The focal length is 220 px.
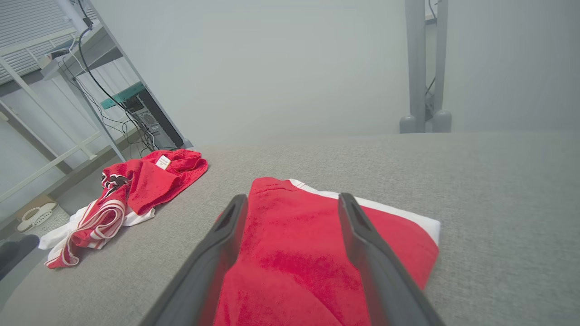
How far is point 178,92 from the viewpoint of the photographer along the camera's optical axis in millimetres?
867

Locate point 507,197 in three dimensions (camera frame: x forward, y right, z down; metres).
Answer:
(0.179, 0.179, 0.014)

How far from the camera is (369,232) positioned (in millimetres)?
83

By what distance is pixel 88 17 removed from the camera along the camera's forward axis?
917 mm

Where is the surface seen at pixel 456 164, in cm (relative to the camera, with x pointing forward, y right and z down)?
(22.7, 17.1, -1.7)

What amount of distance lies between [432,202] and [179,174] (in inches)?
15.48

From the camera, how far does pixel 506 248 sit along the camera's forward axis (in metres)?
0.15

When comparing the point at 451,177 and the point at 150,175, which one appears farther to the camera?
the point at 150,175

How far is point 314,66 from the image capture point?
0.58m

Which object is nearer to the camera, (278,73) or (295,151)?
(295,151)

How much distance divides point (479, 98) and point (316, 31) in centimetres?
39.3

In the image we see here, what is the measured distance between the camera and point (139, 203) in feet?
1.10

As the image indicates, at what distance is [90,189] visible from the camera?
1618 mm

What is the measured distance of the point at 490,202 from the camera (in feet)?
0.59

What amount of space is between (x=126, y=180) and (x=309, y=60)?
0.49 m

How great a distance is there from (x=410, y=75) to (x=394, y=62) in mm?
48

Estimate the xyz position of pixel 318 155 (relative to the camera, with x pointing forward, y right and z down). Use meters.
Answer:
(0.329, 0.040, -0.039)

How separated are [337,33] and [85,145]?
2188 millimetres

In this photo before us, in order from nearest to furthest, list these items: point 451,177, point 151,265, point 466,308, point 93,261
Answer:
point 466,308, point 451,177, point 151,265, point 93,261

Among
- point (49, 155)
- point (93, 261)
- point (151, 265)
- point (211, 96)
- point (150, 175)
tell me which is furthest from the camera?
point (49, 155)

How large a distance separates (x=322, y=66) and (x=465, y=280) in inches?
21.89

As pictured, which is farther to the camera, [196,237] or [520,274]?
[196,237]

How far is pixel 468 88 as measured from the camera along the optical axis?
47.5cm
